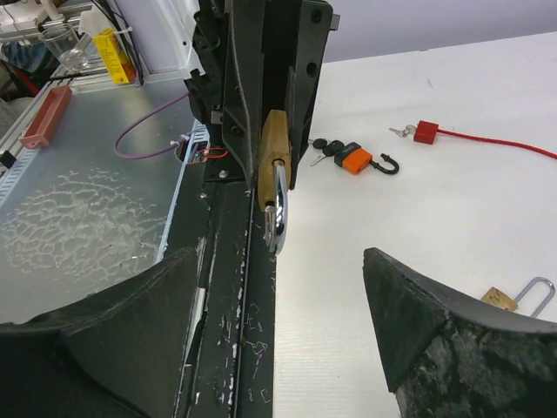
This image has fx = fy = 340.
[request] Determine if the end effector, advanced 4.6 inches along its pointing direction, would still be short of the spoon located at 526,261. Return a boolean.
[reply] There isn't a spoon in this view.
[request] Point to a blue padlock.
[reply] The camera can't see the blue padlock from here.
[request] Range to the padlock located at 275,150? Answer in a sentence.
[reply] The padlock located at 275,150 appears at a camera distance of 7 inches.
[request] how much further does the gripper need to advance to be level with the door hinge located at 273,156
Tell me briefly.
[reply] I don't see any door hinge in this image.
